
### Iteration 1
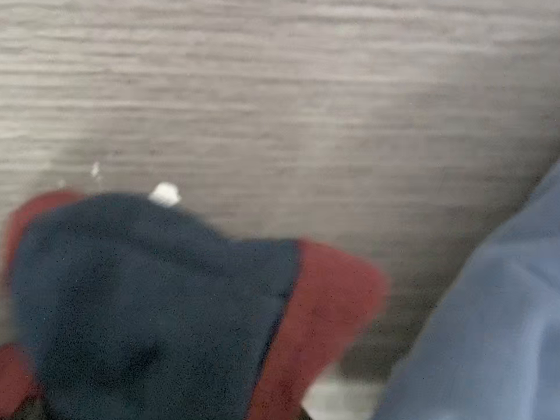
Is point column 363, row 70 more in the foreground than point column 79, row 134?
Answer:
no
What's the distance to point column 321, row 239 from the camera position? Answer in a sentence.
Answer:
The camera sees point column 321, row 239 at a depth of 113 millimetres.
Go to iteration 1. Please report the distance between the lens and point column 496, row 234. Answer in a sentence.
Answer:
Point column 496, row 234 appears at a camera distance of 107 millimetres.
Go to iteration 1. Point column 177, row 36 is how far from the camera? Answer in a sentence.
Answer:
The range from the camera to point column 177, row 36 is 95 millimetres.

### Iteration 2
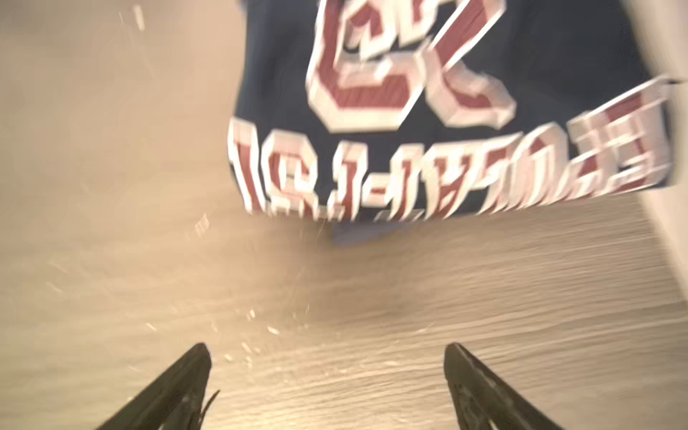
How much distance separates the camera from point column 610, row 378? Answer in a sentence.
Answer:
Along the camera's viewing axis, point column 610, row 378 is 145 millimetres out.
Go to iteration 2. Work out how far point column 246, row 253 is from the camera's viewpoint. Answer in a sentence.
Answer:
The distance from the camera to point column 246, row 253 is 172 millimetres.
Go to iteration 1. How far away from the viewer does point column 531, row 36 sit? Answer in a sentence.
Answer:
The picture puts point column 531, row 36 at a depth of 124 millimetres.
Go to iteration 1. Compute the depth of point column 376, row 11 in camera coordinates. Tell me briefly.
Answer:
The depth at point column 376, row 11 is 111 millimetres.
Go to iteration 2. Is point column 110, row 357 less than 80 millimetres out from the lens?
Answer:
no
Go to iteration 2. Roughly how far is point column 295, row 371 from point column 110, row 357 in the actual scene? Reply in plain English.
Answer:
Straight-line distance, point column 295, row 371 to point column 110, row 357: 124 millimetres.
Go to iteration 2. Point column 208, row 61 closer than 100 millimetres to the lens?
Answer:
no
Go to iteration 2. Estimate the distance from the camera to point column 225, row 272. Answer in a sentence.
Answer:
Measured from the camera, point column 225, row 272 is 169 millimetres away.
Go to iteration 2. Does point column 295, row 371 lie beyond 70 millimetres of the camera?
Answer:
yes
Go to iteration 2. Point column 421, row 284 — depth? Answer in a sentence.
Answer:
Point column 421, row 284 lies at roughly 161 millimetres from the camera.
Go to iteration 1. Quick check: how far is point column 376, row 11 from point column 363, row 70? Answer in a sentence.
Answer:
Measured in 3D, the distance from point column 376, row 11 to point column 363, row 70 is 15 millimetres.
